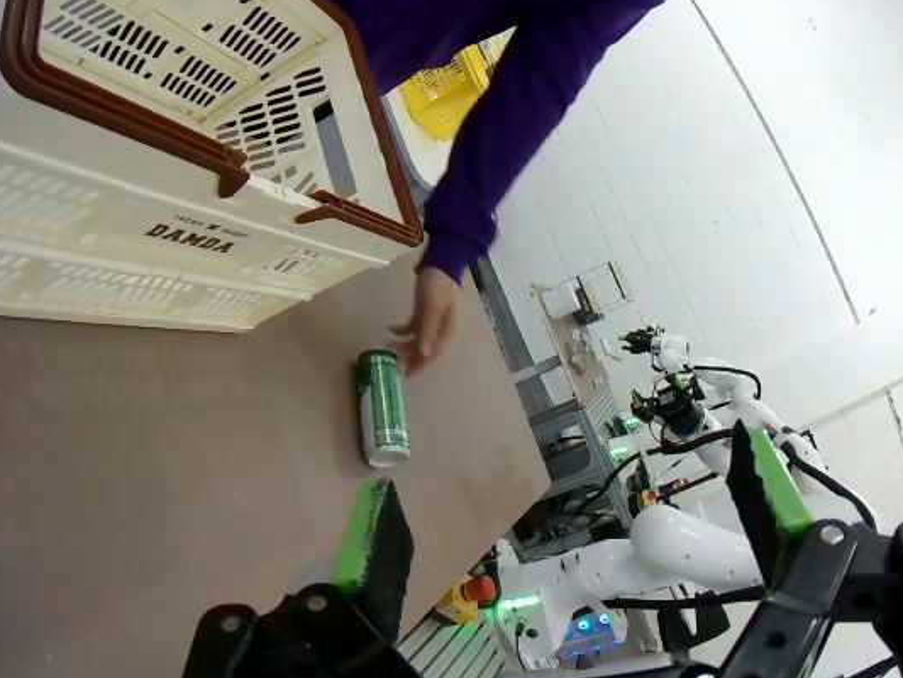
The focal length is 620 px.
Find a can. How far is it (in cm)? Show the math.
Location: (380, 380)
Opposite edges: (376, 349), (388, 467)
Size in pixels = sqrt((388 - 376)^2 + (467 - 349)^2) = 119 px
True size: about 13.6 cm
Distance = focal length * true size / size in pixels = 620 * 13.6 / 119 = 70.9 cm
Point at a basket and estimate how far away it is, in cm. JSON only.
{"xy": [190, 136], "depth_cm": 24.8}
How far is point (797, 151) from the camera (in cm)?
417.4
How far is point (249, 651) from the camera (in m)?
0.090
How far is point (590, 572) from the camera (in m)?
1.028
